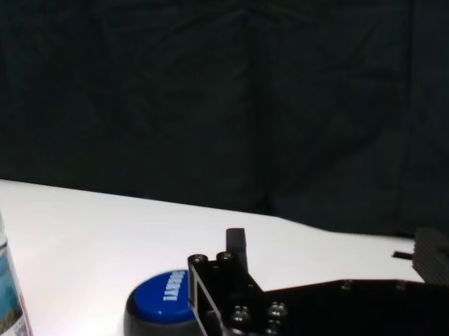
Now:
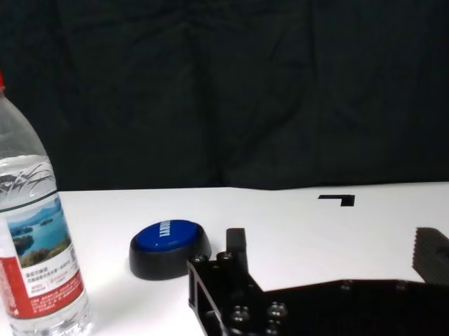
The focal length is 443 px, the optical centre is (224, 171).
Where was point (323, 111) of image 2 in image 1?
[413, 140]
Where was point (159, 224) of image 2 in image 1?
[167, 277]
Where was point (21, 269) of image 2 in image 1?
out of view
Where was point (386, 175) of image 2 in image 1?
out of view
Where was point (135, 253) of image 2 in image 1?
[132, 319]
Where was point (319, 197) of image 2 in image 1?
[393, 254]
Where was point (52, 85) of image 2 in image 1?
[84, 73]
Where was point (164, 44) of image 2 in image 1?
[214, 34]
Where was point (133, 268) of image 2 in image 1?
[127, 334]
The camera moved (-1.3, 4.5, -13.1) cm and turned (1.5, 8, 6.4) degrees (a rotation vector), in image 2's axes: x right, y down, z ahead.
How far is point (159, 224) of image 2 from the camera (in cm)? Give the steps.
In image 1: (167, 277)
Lens distortion: small
Without the rotation = (167, 277) rotated by (-1.5, -8, -6.4) degrees = (115, 302)
Disparity in y = 302 - 224 = 78 px
Pixels from centre = 302 - 171 = 131 px
Depth = (focal length * move down - pixels from centre * move ahead) / disparity = (443 * 4.5 - 131 * (-13.1)) / 78 = (1993.5 - (-1716.1)) / 78 = 3709.6 / 78 = 47.6 cm
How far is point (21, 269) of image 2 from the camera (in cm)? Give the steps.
In image 1: out of view, so can't triangulate
Depth by eye ≈ 32.9 cm
